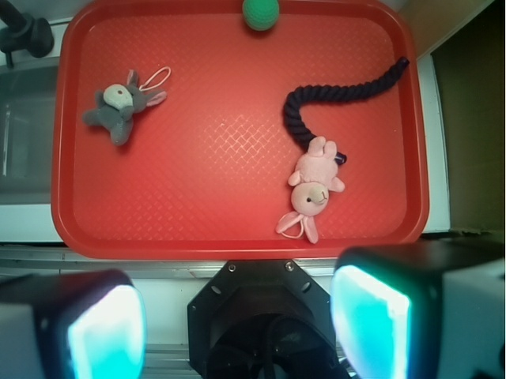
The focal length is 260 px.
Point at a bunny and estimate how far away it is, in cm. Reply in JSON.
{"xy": [313, 178], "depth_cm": 26.3}
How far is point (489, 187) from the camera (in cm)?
25.0
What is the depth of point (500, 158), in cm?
23.3
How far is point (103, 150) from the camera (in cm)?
28.9
